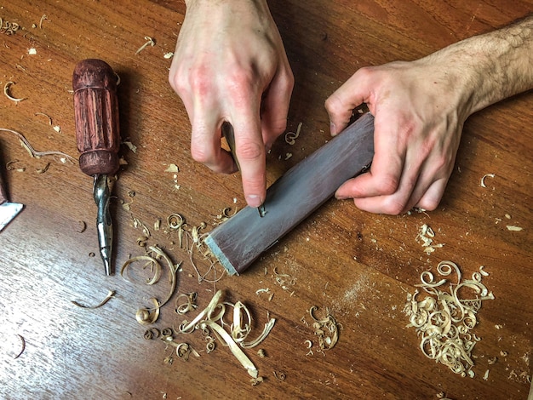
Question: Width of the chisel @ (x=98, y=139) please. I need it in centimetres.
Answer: 3.2 centimetres wide.

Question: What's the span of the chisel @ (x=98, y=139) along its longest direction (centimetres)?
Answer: I make the chisel @ (x=98, y=139) about 16.8 centimetres.

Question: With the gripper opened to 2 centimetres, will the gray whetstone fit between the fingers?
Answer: no

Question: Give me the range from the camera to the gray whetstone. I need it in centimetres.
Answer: I'd estimate 57.5 centimetres.

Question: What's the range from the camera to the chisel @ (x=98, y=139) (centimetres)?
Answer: About 56.6 centimetres from the camera.

